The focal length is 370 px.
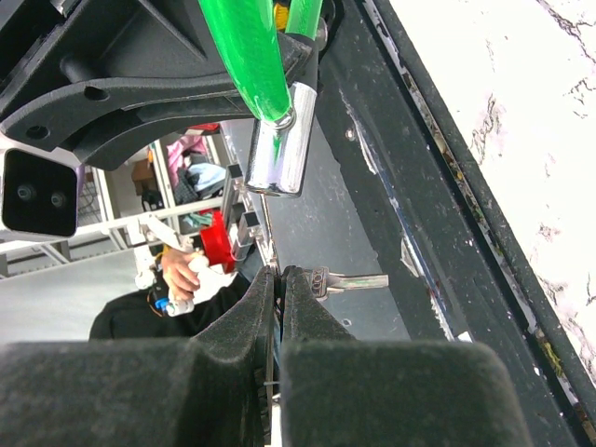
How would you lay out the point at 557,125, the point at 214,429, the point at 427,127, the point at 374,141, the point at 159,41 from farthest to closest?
1. the point at 374,141
2. the point at 427,127
3. the point at 557,125
4. the point at 159,41
5. the point at 214,429

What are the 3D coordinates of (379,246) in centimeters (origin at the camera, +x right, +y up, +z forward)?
(7.6, -1.9, 35.2)

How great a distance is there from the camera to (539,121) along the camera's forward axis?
7.31 inches

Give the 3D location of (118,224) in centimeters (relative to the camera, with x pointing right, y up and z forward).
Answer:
(-93.6, 0.6, 186.6)

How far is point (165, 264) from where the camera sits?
3.122 feet

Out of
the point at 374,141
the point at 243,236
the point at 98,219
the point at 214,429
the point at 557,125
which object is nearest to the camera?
the point at 214,429

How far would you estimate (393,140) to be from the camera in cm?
30.0

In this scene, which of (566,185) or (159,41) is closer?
(159,41)

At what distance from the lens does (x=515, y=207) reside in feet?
0.693

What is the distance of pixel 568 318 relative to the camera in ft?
0.648

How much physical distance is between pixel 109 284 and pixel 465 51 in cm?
251.9

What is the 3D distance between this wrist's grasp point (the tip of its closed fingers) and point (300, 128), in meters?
0.058

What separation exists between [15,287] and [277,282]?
2666 mm

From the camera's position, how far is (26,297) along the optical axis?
2164 mm

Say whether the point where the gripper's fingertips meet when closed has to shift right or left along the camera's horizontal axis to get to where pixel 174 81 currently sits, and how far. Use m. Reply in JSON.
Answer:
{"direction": "left", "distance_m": 0.041}

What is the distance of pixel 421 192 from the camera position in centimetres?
28.5

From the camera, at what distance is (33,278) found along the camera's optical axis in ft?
7.194

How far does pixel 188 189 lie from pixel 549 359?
1.939 meters

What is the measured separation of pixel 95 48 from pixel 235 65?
107 mm

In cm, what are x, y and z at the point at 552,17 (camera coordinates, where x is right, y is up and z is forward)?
(11.8, 9.8, 16.9)

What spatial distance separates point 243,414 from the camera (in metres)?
0.066

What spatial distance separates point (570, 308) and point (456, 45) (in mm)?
165

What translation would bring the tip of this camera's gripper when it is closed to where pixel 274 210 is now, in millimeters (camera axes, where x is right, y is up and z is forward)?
(-41, 46, 498)

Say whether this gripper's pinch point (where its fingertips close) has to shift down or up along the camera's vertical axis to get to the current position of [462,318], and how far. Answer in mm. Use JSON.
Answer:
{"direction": "down", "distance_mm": 50}

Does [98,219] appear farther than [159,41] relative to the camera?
Yes

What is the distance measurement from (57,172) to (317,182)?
29.7 centimetres
